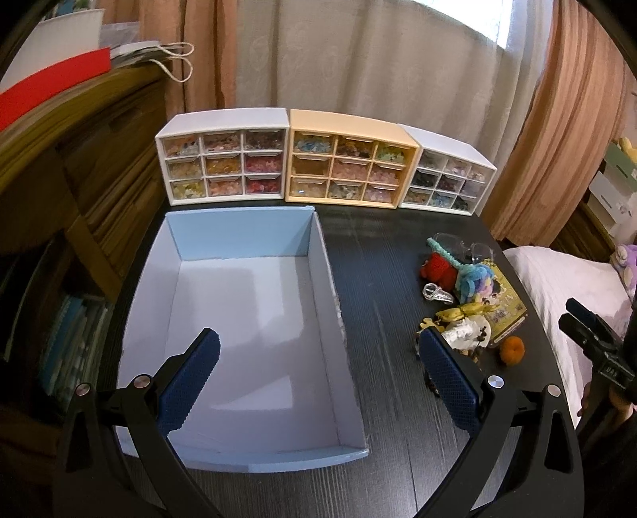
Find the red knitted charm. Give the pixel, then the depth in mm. (438,271), 269 millimeters
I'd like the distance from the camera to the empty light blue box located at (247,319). Roughly 223 millimeters
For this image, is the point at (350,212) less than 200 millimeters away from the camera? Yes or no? No
